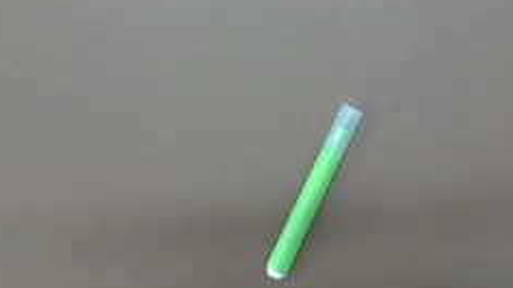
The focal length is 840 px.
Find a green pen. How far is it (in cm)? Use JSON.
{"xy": [312, 189], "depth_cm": 57.7}
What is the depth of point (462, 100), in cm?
57.5
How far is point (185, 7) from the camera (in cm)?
58.1
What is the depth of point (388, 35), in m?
0.574
